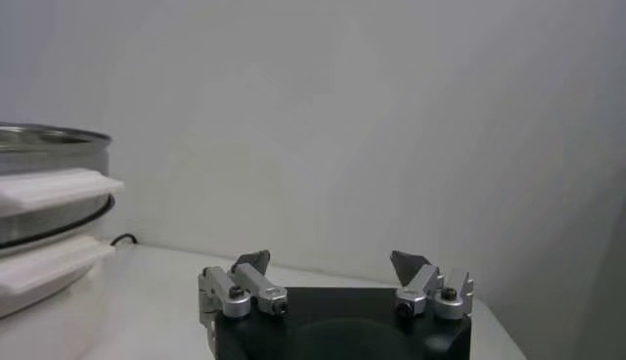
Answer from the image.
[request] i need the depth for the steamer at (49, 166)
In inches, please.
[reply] Roughly 9.8in from the viewpoint.
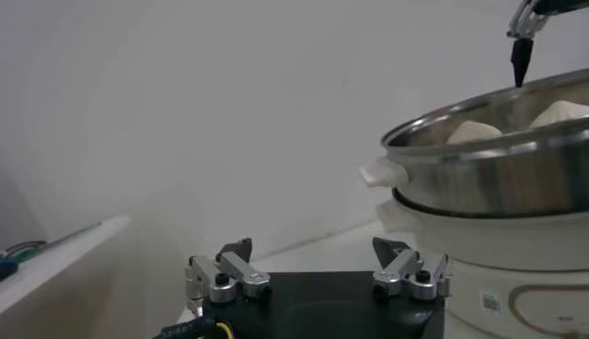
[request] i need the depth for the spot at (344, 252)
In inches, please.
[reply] Roughly 23.6in from the viewpoint.
